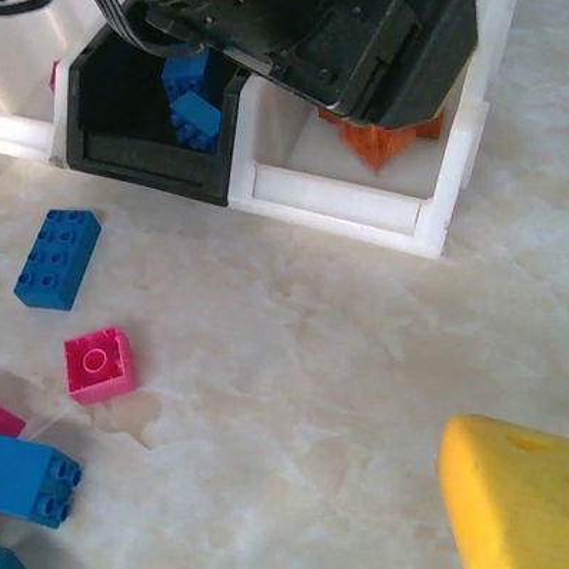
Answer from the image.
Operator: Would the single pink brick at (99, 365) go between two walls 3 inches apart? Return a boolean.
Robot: true
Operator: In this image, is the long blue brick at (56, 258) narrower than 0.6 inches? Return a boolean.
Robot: false
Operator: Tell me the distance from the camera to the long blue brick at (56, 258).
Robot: 14 inches, roughly.
